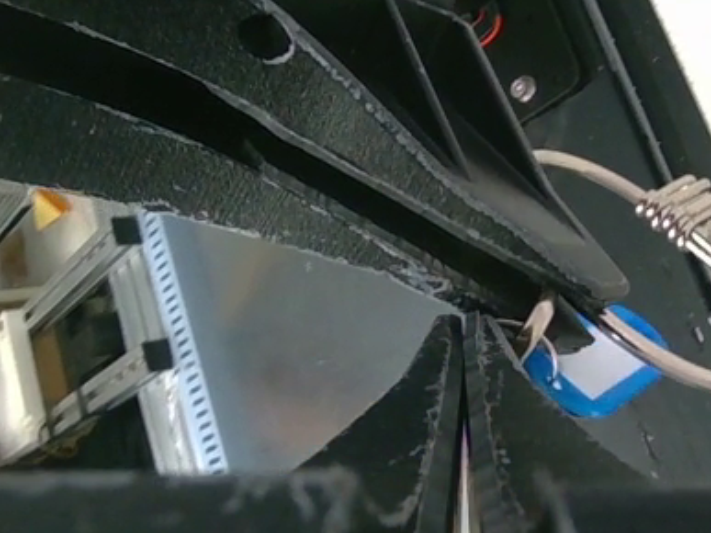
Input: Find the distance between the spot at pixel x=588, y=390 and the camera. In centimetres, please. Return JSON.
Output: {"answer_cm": 16.0}
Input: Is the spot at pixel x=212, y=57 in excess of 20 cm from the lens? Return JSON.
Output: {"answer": false}
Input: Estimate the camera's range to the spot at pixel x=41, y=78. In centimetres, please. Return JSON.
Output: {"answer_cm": 13.4}
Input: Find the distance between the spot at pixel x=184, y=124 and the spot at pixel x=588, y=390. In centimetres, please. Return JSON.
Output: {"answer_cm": 9.4}
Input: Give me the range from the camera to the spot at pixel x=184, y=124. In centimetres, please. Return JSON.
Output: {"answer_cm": 14.2}
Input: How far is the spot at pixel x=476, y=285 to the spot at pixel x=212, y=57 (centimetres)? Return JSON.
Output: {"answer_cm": 6.2}
